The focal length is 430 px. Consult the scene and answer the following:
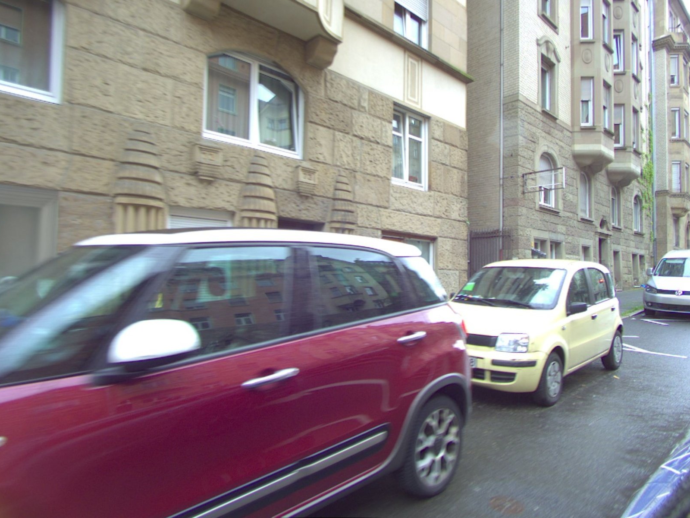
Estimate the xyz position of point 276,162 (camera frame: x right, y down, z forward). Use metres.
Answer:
(-1.19, -1.62, 7.39)

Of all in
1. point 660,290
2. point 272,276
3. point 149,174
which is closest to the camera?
point 272,276

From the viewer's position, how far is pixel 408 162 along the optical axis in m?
10.1

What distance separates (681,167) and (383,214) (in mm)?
27663

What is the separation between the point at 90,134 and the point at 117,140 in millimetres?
317

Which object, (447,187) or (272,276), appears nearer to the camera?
(272,276)

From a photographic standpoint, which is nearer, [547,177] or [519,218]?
[519,218]

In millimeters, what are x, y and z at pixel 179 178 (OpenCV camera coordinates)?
(-2447, -1134, 6208)

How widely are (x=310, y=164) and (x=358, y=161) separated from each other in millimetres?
1327

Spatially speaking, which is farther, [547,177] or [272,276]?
[547,177]

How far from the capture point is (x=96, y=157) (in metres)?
5.49

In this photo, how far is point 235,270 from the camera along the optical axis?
1.99 m

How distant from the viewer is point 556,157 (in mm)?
15448

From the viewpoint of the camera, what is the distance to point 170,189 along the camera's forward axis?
6124 mm

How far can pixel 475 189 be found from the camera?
14702 mm

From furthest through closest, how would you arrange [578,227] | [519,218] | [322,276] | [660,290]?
[578,227], [519,218], [660,290], [322,276]

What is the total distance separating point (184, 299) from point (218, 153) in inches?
163

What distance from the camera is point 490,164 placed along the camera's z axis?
14.3 m

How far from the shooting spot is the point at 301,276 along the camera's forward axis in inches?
86.3

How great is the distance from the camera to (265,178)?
708 cm

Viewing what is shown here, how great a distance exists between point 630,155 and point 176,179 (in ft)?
65.2

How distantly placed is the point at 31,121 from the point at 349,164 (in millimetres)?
5250

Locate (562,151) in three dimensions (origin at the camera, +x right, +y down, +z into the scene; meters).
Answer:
(7.81, -3.73, 15.63)
